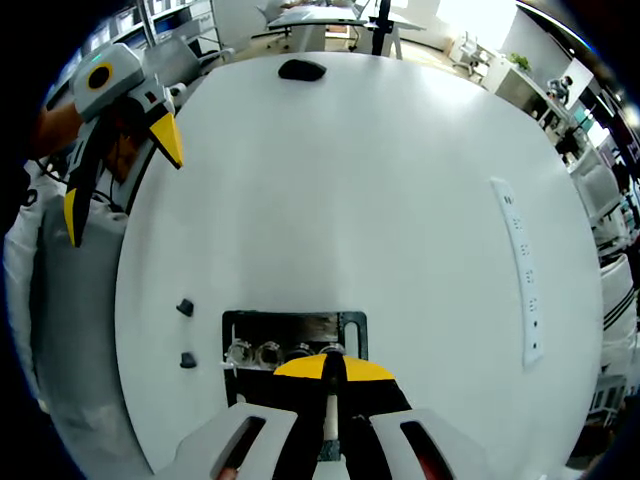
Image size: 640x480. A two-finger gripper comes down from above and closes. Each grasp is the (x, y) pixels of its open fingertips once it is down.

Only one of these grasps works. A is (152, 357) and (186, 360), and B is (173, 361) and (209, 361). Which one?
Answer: B

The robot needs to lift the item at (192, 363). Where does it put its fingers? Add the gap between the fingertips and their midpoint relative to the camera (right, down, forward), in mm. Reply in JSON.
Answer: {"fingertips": [[171, 361], [210, 359]], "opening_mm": 56, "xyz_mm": [-145, 110, 168]}

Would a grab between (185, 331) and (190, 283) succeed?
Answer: Yes

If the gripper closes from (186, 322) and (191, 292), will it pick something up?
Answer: Yes

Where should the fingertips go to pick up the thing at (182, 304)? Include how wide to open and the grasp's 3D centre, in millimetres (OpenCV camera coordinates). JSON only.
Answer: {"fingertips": [[187, 325], [189, 289]], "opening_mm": 39, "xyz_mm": [-149, 54, 184]}

